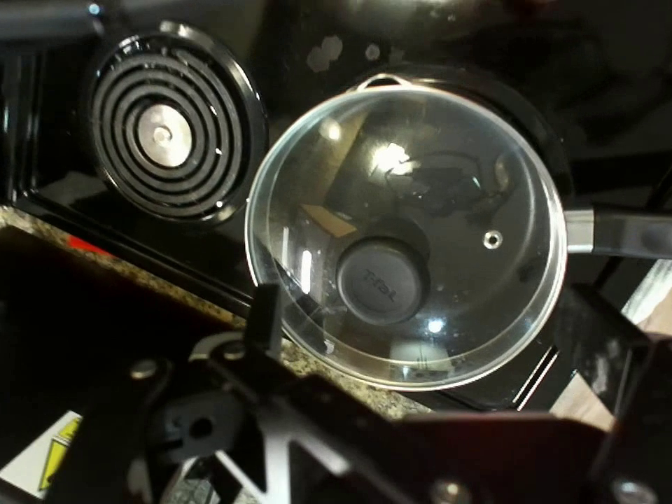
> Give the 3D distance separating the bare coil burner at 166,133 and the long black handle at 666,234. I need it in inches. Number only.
15.1
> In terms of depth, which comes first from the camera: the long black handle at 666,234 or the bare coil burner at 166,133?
long black handle
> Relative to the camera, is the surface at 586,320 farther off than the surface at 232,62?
no
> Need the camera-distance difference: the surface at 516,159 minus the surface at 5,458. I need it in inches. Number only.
-3.2
